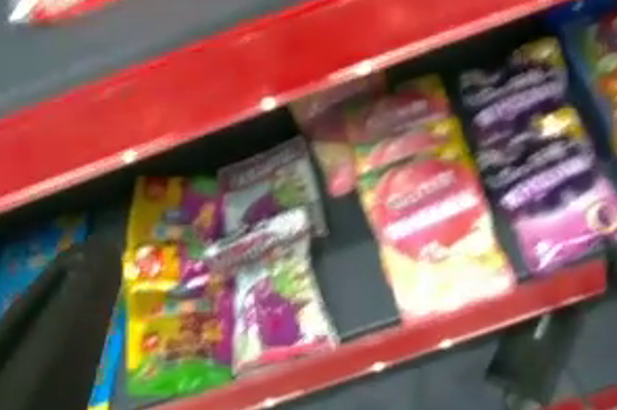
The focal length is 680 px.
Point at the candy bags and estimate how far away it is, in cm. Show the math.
Pixel: (432, 215)
Opposite edges: (368, 219), (478, 179)
Size in pixels = sqrt((478 - 368)^2 + (219 - 179)^2) = 117 px
Actual size ≈ 11.5 cm
Distance = focal length * actual size / size in pixels = 680 * 11.5 / 117 = 66.8 cm
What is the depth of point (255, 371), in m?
0.675
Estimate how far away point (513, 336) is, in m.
1.007
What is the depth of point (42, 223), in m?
0.788
